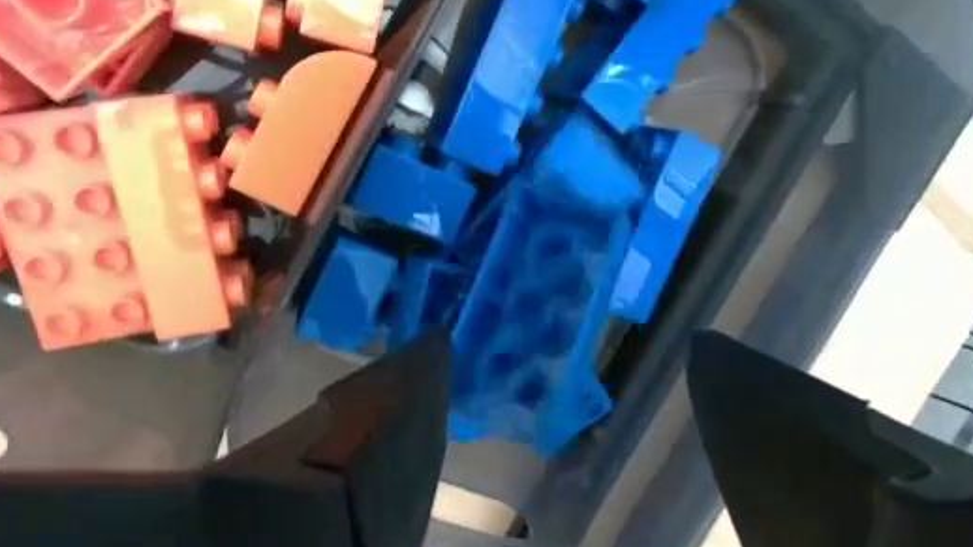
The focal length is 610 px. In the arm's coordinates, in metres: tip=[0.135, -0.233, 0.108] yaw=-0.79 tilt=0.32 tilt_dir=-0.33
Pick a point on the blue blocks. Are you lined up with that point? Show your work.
Blue blocks: at (538, 260)
Where the gripper would land: (492, 255)
Gap right in the picture ≈ 0.015 m
Gap up in the picture ≈ -0.003 m
Picture right, in the arm's axes = (cos(yaw), sin(yaw)) = (cos(-0.79), sin(-0.79)) = (0.704, -0.710)
Picture up, in the arm's axes = (-sin(yaw), cos(yaw)) = (0.710, 0.704)
Move = gap right × picture right + gap up × picture up = 0.015 × (0.704, -0.710) + (-0.003) × (0.710, 0.704) = (0.008, -0.013) m
Target = tip + move = (0.135, -0.233) + (0.008, -0.013) = (0.143, -0.246) m
Length of the move = √(0.008² + (-0.013)²) = 0.015 m
Lined up (within 0.02 m)? 0.015 < 0.02, so yes
